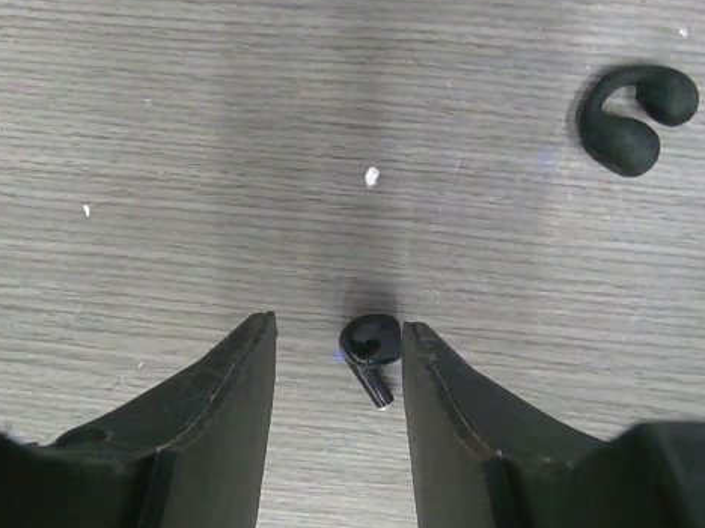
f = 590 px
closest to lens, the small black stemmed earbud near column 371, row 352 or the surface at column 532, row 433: the surface at column 532, row 433
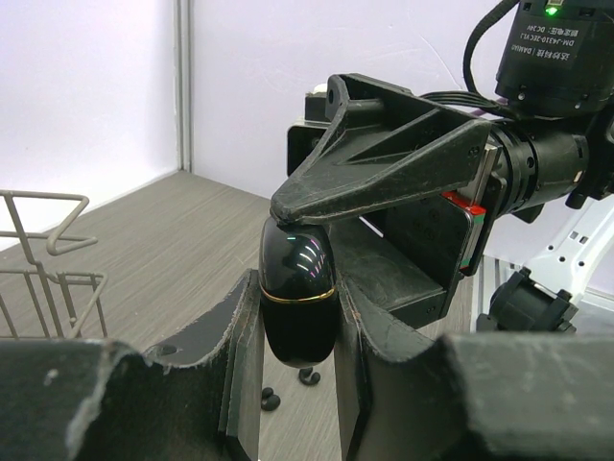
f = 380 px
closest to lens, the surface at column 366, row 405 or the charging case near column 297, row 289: the surface at column 366, row 405
